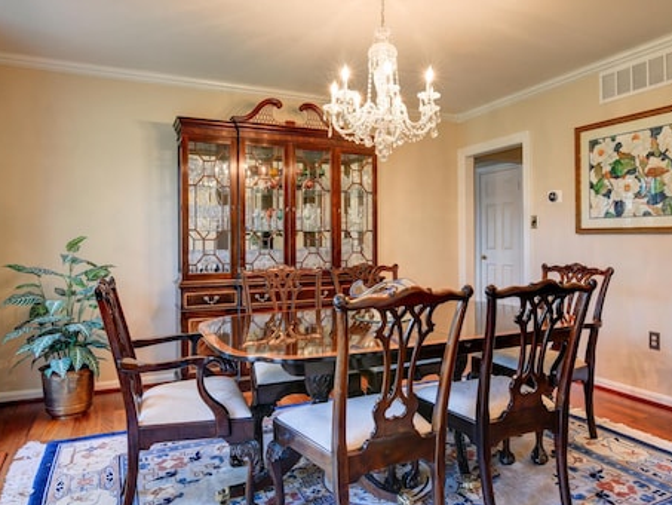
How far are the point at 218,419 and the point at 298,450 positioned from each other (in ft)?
1.14

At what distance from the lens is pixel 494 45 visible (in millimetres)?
3264

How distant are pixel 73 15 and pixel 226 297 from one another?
2.08m

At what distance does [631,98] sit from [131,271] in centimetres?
395

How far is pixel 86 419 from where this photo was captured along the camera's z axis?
3.35 m

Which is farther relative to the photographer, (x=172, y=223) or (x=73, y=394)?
(x=172, y=223)

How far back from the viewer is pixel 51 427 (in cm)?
323

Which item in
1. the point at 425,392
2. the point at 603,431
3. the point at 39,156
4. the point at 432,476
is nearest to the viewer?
the point at 432,476

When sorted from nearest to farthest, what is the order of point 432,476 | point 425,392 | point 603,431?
point 432,476 → point 425,392 → point 603,431

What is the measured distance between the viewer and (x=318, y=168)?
13.7 feet

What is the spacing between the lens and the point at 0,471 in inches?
103

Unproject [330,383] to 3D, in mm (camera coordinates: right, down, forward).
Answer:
(-24, 632, 2433)

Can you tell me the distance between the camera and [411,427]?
1.80 meters

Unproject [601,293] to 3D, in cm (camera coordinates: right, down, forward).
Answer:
(151, 23, 275)

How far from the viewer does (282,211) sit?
4078 mm

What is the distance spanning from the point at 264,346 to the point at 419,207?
10.7 ft

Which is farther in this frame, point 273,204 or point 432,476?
point 273,204

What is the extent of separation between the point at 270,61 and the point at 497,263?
3383 mm

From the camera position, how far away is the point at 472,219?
17.1 feet

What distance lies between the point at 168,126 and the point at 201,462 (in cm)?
262

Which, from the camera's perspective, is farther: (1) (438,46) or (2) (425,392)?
(1) (438,46)

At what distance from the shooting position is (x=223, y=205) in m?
3.92

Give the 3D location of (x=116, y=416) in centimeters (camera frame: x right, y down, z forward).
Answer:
(-143, 107, 339)
